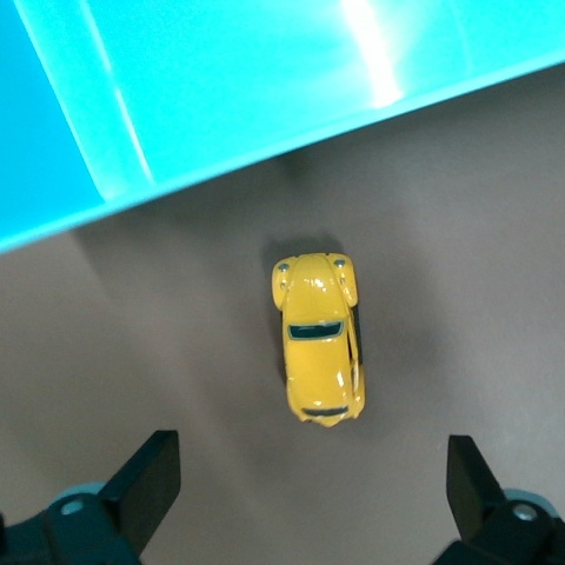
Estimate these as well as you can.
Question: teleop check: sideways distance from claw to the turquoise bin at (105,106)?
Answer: 4.8 inches left, approximately.

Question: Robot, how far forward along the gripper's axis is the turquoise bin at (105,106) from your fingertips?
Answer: About 3.9 inches.

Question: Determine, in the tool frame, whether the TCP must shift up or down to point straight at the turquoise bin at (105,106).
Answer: The gripper should go up.

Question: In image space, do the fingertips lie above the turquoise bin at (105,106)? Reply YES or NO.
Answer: NO.

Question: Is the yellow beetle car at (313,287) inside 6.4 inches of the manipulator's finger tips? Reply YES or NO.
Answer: YES

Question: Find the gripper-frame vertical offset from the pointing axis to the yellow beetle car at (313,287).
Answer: Move the gripper 2.1 inches up.

